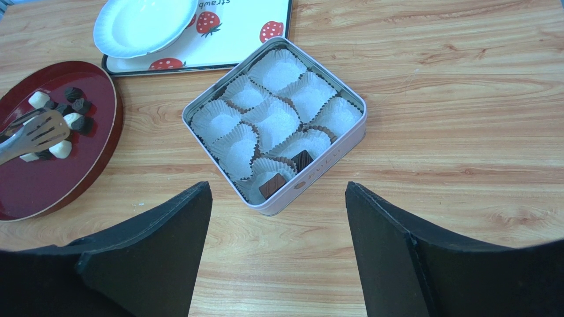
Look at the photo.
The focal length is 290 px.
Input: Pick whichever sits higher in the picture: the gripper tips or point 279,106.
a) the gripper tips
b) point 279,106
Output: b
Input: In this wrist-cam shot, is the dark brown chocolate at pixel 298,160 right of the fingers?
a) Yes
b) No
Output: a
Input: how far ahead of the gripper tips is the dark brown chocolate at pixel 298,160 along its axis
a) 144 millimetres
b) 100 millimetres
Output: a
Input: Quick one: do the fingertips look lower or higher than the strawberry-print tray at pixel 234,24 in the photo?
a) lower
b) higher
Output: a
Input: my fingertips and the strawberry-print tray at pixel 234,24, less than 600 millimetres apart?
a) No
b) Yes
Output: b
